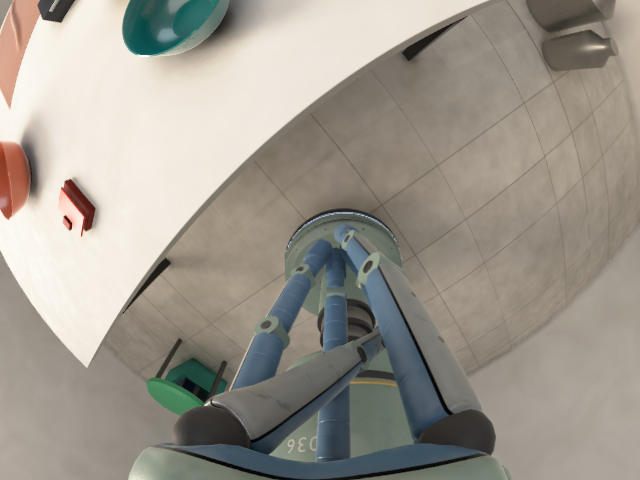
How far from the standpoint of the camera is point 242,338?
141.5 cm

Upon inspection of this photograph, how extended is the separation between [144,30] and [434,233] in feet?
3.88

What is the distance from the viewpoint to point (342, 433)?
0.08 meters

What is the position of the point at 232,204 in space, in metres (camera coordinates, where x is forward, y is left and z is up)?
(1.058, 0.391, 0.159)

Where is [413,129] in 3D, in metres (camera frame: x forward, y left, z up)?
(0.885, -0.377, 0.445)

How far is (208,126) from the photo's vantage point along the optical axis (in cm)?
24.3

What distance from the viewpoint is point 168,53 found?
16.3cm

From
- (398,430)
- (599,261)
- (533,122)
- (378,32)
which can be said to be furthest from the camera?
(599,261)

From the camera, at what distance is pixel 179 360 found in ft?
5.29

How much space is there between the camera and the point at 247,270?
47.17 inches

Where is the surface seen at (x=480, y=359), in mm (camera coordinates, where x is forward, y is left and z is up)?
(1454, -1214, -904)

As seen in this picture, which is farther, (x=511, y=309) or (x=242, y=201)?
(x=511, y=309)

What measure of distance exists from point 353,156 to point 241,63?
2.566 feet

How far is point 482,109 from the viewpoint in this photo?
31.97 inches

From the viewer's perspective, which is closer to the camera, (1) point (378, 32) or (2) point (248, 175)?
(1) point (378, 32)

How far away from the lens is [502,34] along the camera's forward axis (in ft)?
2.08

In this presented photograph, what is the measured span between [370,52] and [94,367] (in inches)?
115.73

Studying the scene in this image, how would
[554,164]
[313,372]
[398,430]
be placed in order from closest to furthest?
1. [313,372]
2. [398,430]
3. [554,164]

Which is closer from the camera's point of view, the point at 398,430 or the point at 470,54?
the point at 398,430

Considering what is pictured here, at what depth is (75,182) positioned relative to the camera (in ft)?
0.89

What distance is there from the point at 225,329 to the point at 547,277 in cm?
212.2

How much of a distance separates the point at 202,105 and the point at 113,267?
0.33m

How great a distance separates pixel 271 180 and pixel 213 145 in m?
0.77
